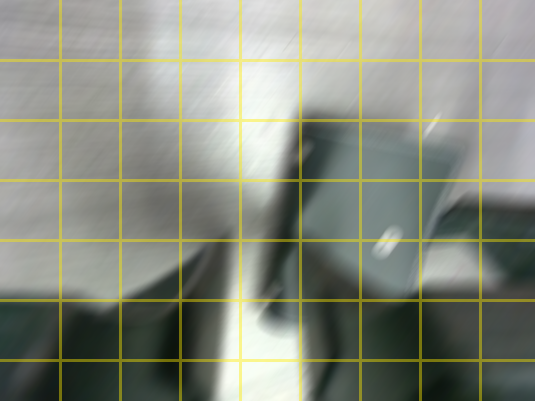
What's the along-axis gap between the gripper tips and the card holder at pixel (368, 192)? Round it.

Approx. 0.02 m.

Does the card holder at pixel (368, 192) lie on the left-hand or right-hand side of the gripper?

Right, I think.

